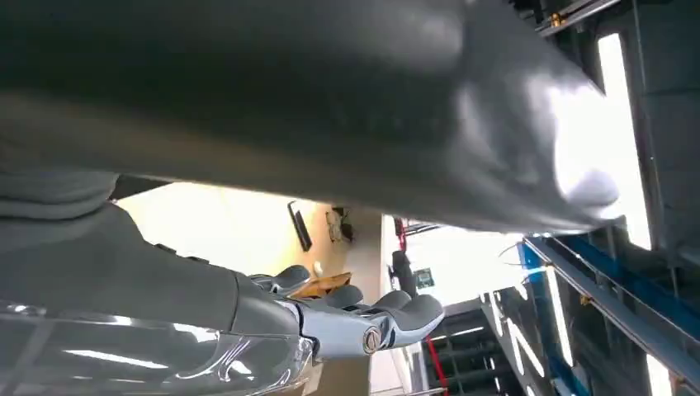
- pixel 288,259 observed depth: 95.3 cm
